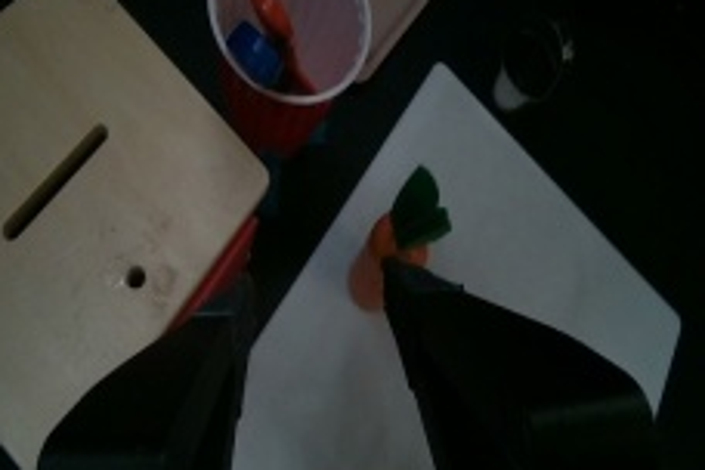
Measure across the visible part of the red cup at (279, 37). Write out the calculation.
Actual size ≈ 9.5 cm
Edge pixels: (221, 49), (370, 20)
Size in the image = √((370 - 221)² + (49 - 20)²) = 152 px
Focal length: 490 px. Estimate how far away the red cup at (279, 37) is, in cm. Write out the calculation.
Depth = focal length · actual size / size in the image = 490 · 9.5 / 152 = 30.6 cm
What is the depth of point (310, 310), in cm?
35.9
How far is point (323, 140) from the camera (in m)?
0.41
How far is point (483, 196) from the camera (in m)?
0.43
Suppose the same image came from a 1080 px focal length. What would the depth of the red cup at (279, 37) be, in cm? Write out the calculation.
Depth = focal length · actual size / size in the image = 1080 · 9.5 / 152 = 67.5 cm
